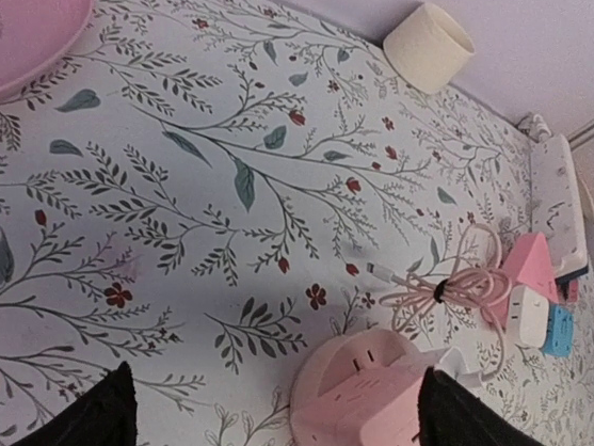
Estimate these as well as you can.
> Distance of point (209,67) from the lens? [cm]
approximately 27.3 centimetres
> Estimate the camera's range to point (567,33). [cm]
approximately 42.9 centimetres
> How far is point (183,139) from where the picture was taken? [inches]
approximately 9.3 inches
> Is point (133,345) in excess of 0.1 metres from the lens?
yes
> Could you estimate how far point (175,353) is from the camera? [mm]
approximately 184 millimetres
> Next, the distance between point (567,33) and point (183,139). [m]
approximately 0.614 metres
